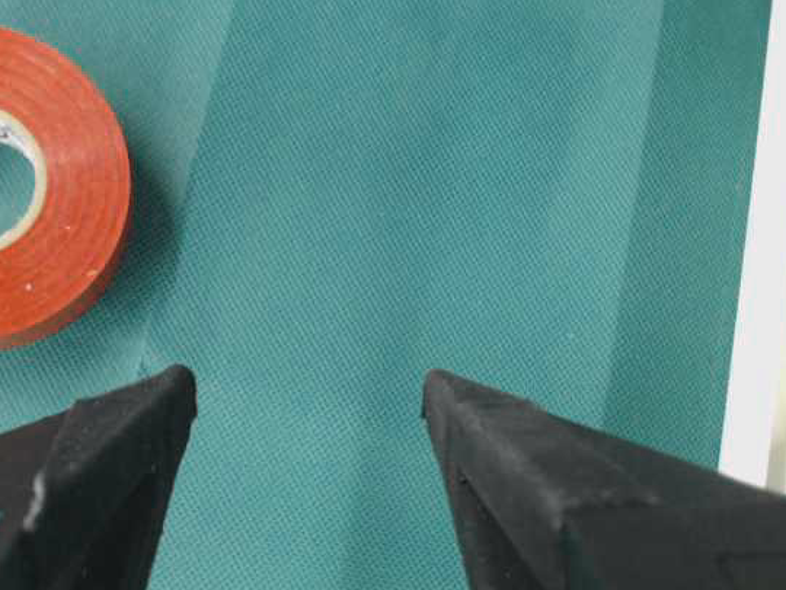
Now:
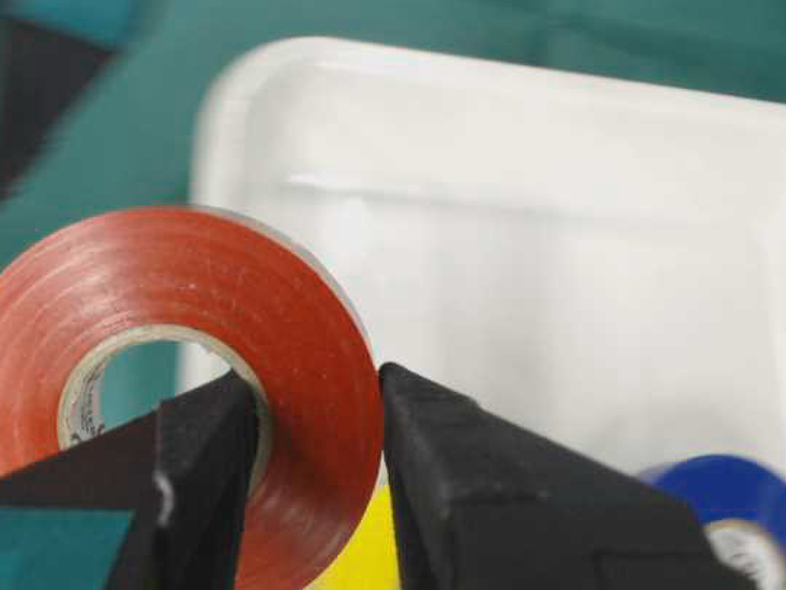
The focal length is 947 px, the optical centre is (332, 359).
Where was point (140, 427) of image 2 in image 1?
on the gripper
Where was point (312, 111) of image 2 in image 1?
out of view
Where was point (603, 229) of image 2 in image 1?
out of view
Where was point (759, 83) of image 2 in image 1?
out of view
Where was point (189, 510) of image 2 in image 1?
on the gripper
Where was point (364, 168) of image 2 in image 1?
out of view
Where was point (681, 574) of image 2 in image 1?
on the gripper
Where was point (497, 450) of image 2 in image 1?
on the gripper
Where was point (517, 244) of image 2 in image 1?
out of view
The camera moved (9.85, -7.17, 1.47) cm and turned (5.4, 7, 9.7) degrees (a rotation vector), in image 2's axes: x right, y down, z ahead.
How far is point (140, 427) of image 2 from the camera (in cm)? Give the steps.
In image 1: it moves with the camera, so can't triangulate
Depth ≈ 11.6 cm
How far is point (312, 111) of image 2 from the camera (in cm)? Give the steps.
In image 1: out of view, so can't triangulate
Depth ≈ 27.1 cm
